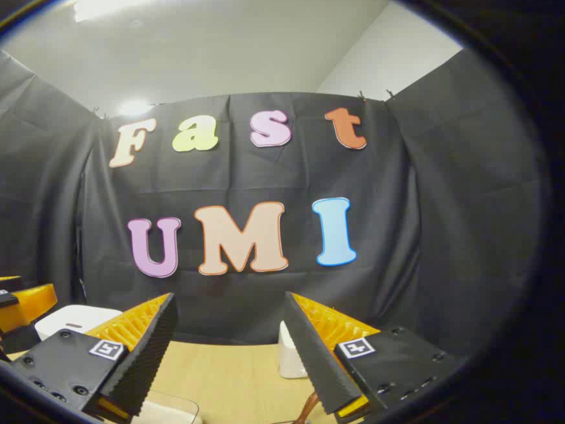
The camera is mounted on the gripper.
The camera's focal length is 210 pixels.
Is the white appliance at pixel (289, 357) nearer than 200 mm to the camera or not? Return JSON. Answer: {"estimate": false}
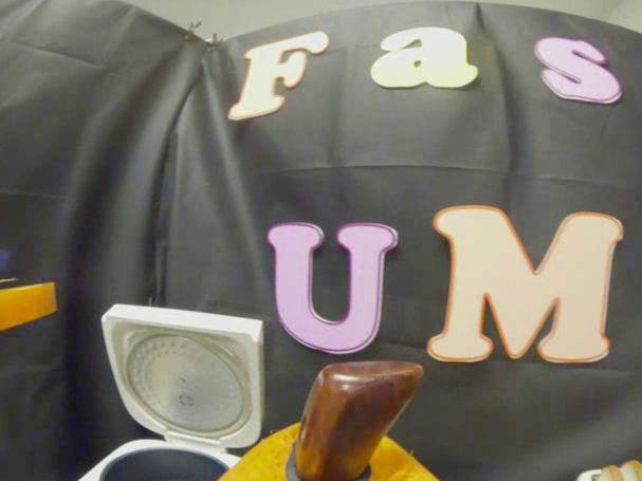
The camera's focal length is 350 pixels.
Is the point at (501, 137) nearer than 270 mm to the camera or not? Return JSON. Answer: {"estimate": false}
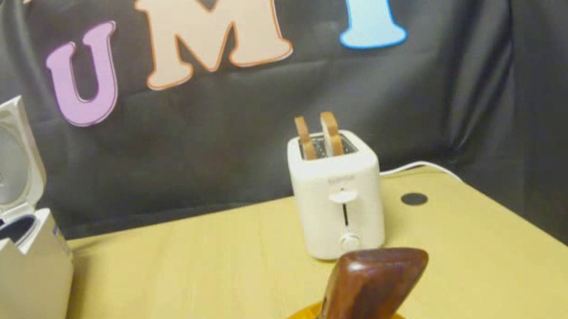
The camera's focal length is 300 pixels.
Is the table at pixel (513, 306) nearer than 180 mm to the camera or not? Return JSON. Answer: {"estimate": false}
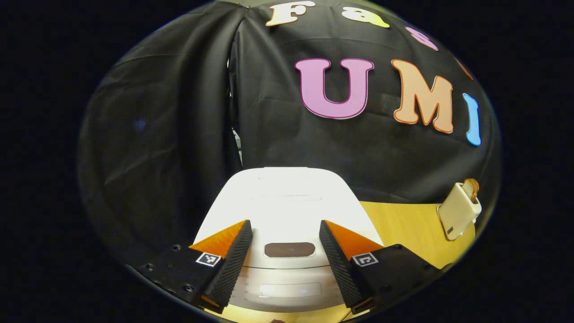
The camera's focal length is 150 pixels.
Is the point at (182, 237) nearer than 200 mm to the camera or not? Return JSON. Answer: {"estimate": false}
